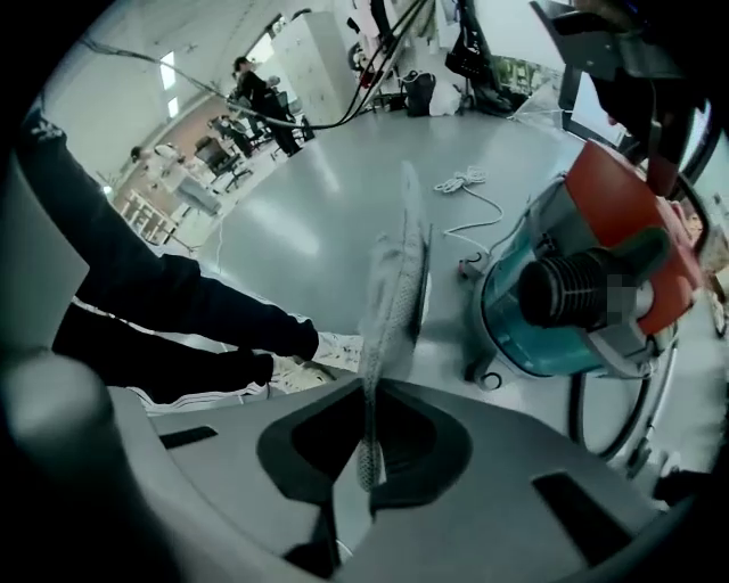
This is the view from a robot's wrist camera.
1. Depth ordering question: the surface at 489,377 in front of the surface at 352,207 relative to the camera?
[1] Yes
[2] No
1
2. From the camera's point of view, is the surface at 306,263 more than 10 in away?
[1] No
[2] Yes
2
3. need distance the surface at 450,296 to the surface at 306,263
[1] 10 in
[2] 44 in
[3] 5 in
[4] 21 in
4
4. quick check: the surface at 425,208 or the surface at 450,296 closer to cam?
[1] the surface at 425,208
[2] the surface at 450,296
2
